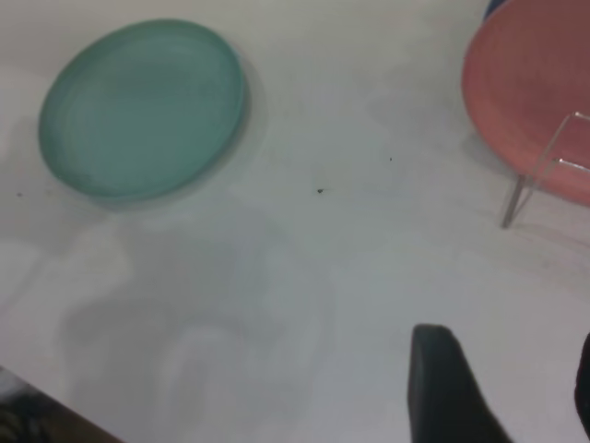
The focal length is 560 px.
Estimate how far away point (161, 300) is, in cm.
45.9
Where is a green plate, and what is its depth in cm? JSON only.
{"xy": [143, 106], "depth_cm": 54.6}
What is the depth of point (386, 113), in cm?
49.1
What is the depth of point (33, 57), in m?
0.614
